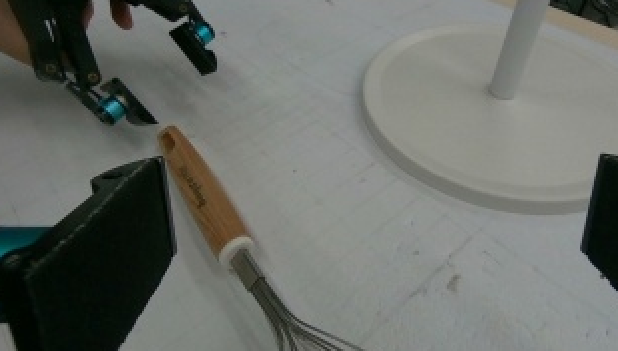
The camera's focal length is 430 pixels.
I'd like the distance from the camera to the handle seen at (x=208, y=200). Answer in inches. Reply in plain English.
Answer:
The distance between the camera and the handle seen at (x=208, y=200) comes out to 9.2 in.
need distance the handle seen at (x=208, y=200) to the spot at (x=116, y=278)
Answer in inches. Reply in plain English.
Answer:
The distance separating the handle seen at (x=208, y=200) and the spot at (x=116, y=278) is roughly 6.4 in.
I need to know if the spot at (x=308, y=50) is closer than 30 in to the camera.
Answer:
yep
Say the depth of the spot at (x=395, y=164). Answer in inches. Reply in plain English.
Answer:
The spot at (x=395, y=164) is at a depth of 11.0 in.
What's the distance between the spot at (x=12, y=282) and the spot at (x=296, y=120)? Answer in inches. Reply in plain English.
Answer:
The straight-line distance between the spot at (x=12, y=282) and the spot at (x=296, y=120) is 10.4 in.
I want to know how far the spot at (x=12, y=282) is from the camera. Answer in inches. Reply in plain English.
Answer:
From the viewpoint of this photo, the spot at (x=12, y=282) is 2.2 in away.
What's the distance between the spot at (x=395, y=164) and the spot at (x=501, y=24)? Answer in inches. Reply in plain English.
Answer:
Taking depth into account, the spot at (x=395, y=164) and the spot at (x=501, y=24) are 8.7 in apart.
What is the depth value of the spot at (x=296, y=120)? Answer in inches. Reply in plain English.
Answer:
The distance from the camera to the spot at (x=296, y=120) is 12.3 in.
